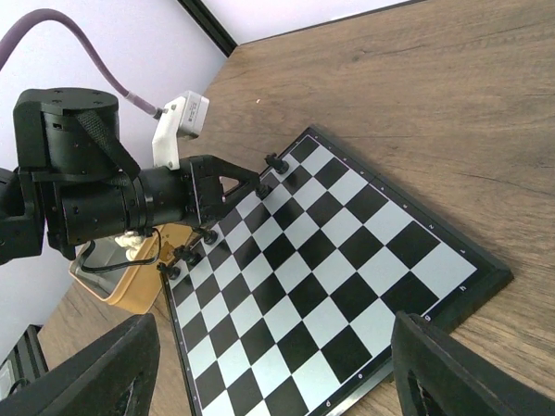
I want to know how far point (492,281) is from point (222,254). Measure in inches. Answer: Just about 10.8 inches.
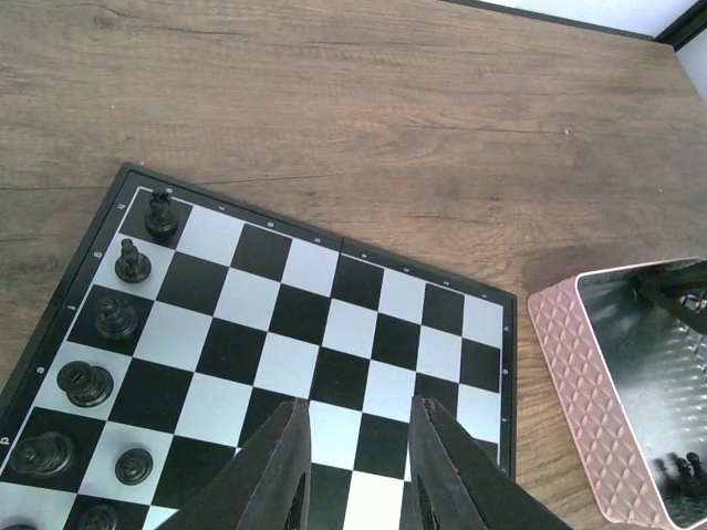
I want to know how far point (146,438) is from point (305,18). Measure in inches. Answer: Just about 14.0 inches.
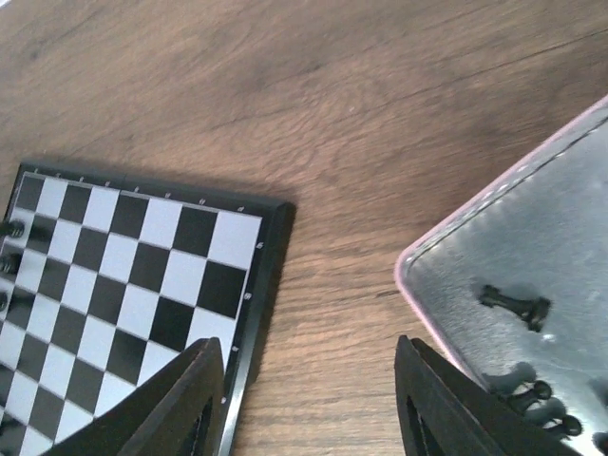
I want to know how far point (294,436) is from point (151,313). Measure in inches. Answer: Just about 4.8 inches.
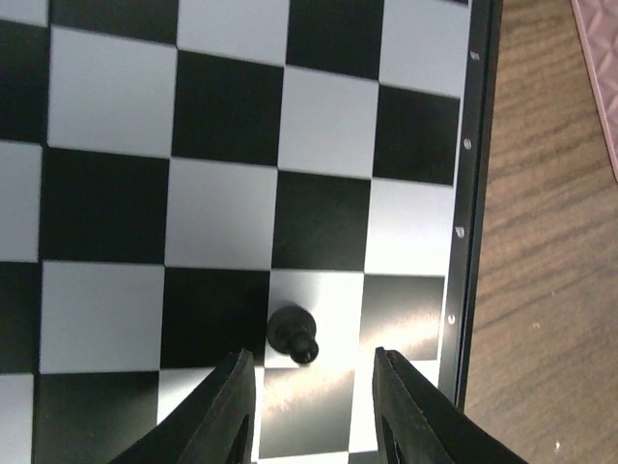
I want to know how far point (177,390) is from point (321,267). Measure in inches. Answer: Just about 2.3 inches.
